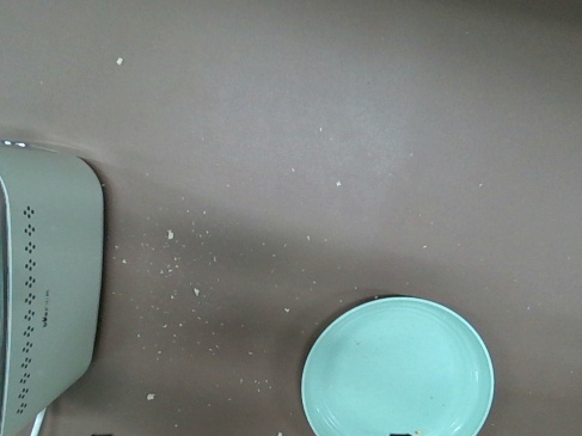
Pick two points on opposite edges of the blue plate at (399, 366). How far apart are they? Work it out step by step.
Actual size ≈ 20.1 cm
Opposite edges: (302, 396), (492, 370)
Size in the image = √((492 − 302)² + (396 − 370)²) = 192 px
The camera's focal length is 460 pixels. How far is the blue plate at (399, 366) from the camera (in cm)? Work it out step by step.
Distance = focal length × actual size / size in the image = 460 × 20.1 / 192 = 48.2 cm
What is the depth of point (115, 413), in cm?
52.7
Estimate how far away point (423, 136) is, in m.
0.457
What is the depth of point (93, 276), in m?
0.461
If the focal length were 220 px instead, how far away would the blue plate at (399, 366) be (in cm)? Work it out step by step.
Distance = focal length × actual size / size in the image = 220 × 20.1 / 192 = 23.0 cm
